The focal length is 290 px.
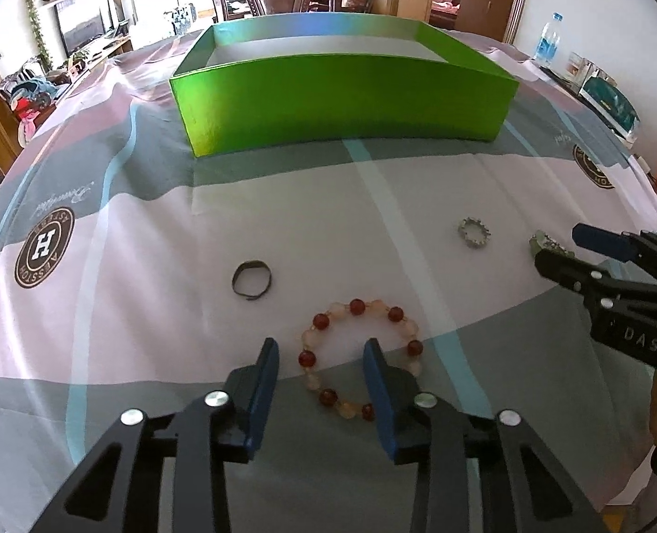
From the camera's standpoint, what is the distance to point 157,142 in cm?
20.9

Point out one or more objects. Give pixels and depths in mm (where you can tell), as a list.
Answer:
- dark ring [252,280]
- tablecloth [131,200]: 170 mm
- green box [343,87]: 170 mm
- water bottle [546,39]
- small silver beaded ring [474,232]

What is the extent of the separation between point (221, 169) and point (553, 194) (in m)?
0.289

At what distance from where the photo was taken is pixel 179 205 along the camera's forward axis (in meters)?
0.170

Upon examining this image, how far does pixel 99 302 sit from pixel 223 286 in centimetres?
8.5

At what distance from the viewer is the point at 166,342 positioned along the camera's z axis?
0.125m

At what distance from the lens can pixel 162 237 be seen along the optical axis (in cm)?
15.6

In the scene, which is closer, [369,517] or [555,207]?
[369,517]

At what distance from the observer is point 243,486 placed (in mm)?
93

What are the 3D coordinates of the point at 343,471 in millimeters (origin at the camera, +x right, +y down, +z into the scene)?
(7, 87, 100)

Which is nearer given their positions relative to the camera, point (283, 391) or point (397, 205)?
point (283, 391)

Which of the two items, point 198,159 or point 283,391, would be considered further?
point 198,159

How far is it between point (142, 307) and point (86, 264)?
69mm

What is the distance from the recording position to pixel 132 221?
0.529 feet

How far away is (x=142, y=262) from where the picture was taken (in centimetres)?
14.7

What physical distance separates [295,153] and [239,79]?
70 mm

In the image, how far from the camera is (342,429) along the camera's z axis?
11.1cm

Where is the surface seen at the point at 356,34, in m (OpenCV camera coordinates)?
(0.039, -0.300, 0.282)
